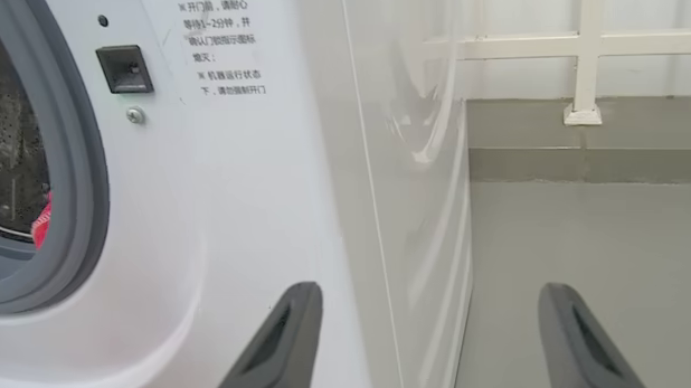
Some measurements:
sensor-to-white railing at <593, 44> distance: 108.9 centimetres.
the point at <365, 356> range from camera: 30.9 centimetres.
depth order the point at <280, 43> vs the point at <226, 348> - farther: The point at <226, 348>.
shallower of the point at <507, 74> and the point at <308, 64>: The point at <308, 64>.
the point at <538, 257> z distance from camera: 87.8 centimetres.
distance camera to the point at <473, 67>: 128.1 centimetres.
